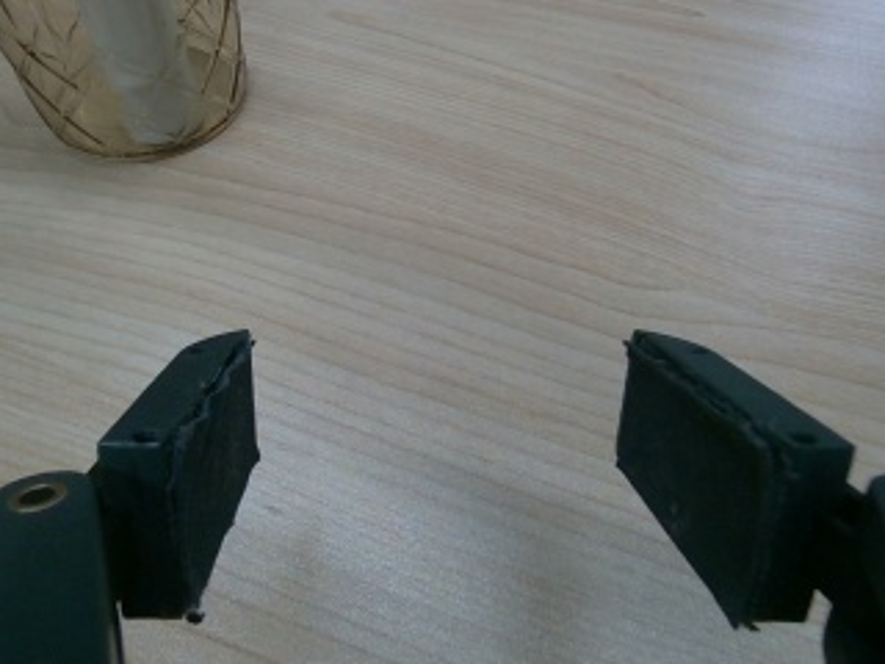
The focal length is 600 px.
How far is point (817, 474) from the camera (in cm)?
6.4
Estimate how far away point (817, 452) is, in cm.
6.3
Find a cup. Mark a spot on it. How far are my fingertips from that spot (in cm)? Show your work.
Where the fingertips would meet: at (433, 366), depth ≈ 11.2 cm
Cup: at (128, 65), depth ≈ 17.5 cm
Forward = object depth − fingertip depth = 17.5 − 11.2 = 6.3 cm
Right of the fingertips ≈ -8.4 cm
Down from the fingertips ≈ -8.5 cm
Total distance = √(forward² + right² + down²) = √(6.3² + (-8.4)² + (-8.5)²) = 13.5 cm
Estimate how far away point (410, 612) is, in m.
0.120
